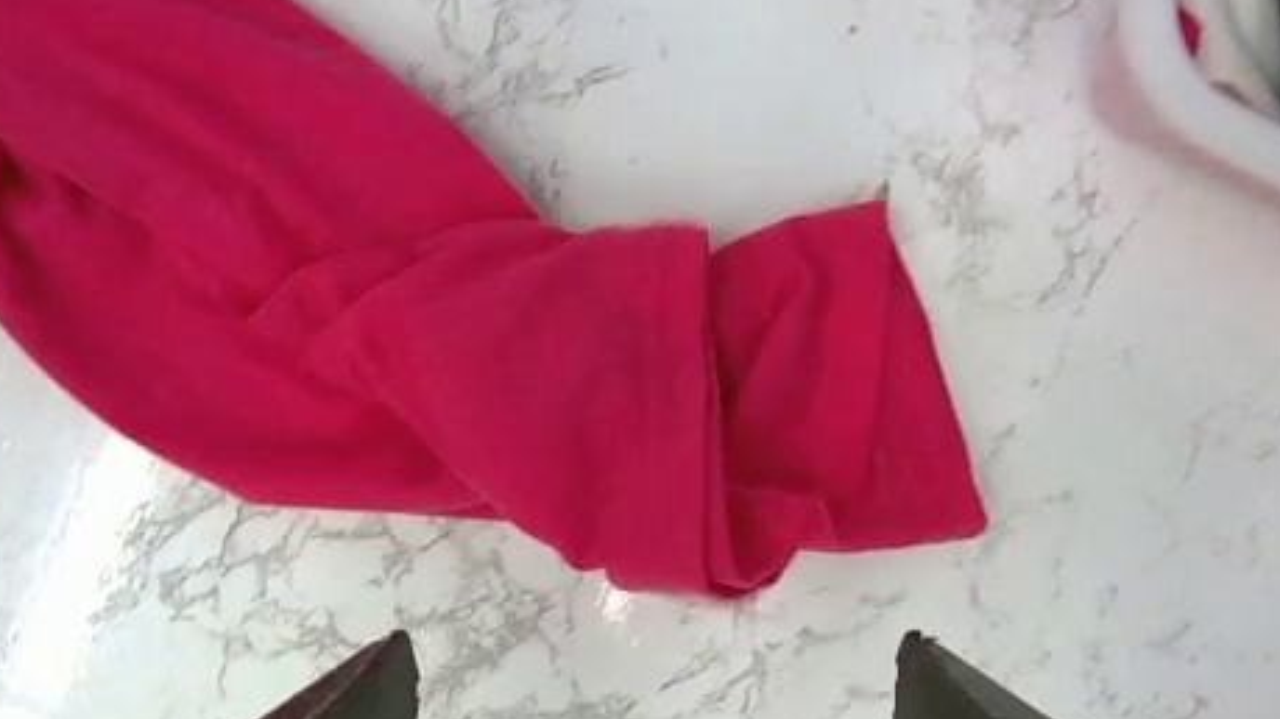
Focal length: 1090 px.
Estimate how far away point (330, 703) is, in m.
0.117
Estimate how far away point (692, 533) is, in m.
0.342
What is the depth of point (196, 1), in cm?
32.6
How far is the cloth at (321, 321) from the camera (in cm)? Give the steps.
Real size ≈ 13.5 cm
Opposite edges: (242, 495), (421, 102)
Size in pixels = √((421 - 242)² + (495 - 102)²) = 432 px
Depth = focal length × real size / size in pixels = 1090 × 13.5 / 432 = 34.1 cm
